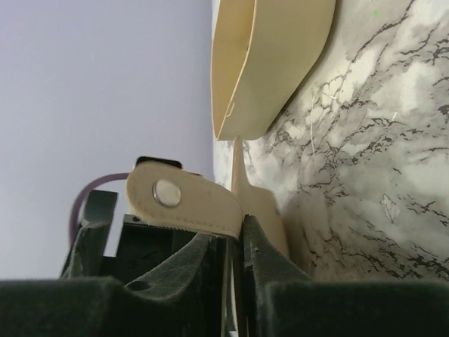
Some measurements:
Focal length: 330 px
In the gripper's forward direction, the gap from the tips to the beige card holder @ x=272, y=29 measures 0.071 metres.
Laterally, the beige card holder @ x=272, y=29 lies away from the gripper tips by 0.017 metres right.
